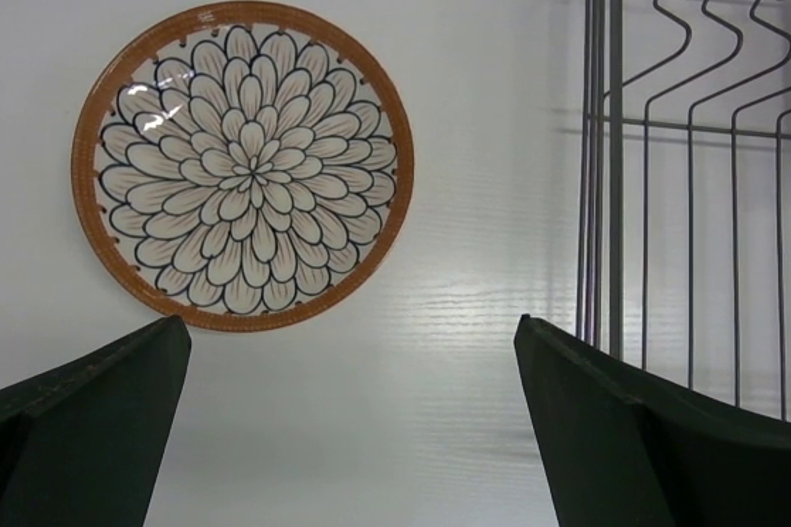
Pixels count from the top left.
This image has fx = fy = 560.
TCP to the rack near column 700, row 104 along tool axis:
25 cm
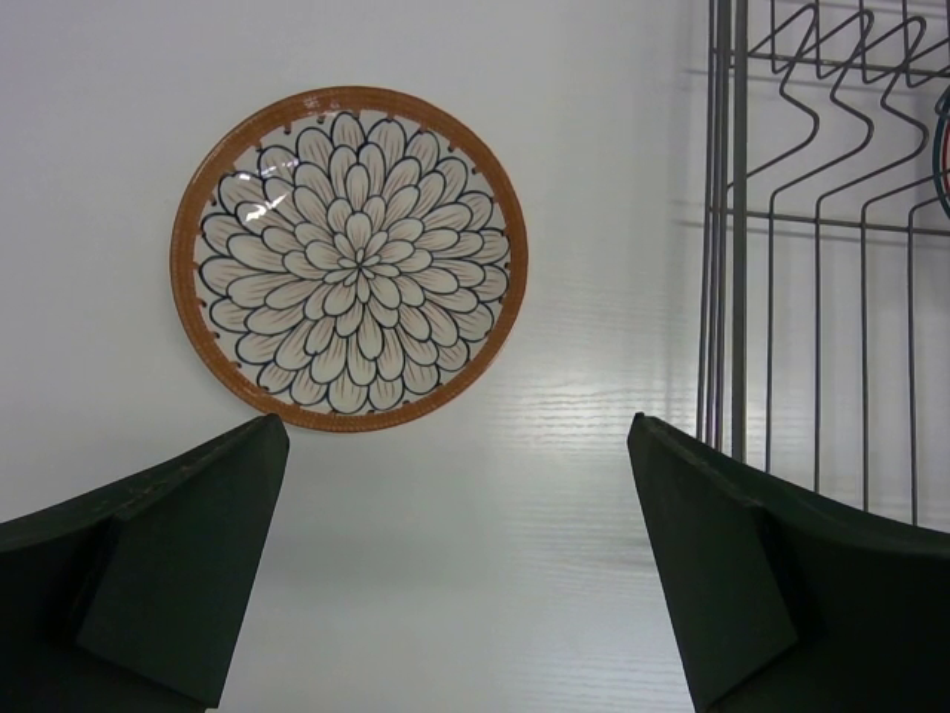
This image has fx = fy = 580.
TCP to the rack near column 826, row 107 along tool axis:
30 cm
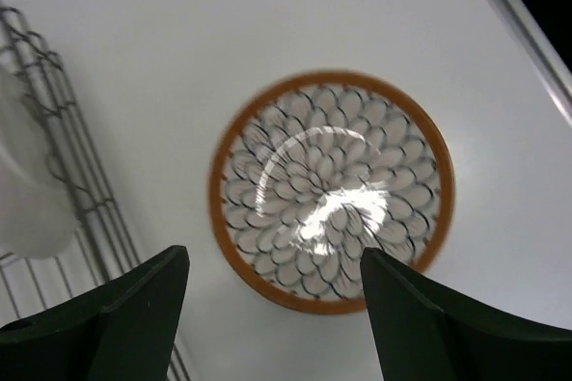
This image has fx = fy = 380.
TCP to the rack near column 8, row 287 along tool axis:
11 cm
